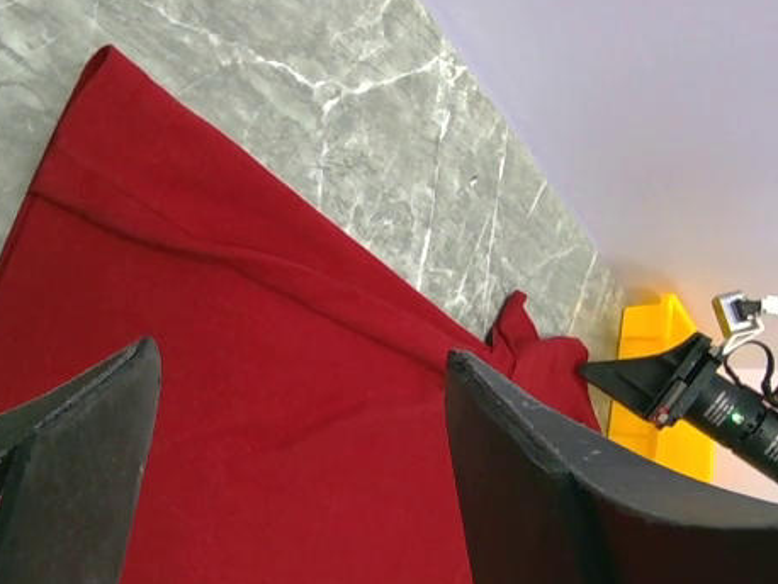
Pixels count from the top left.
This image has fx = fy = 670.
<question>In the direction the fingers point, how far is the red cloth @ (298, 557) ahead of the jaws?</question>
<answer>Approx. 1.9 inches.</answer>
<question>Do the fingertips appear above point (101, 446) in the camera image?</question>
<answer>Yes.</answer>
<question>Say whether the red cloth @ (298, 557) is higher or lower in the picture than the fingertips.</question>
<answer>Lower.</answer>
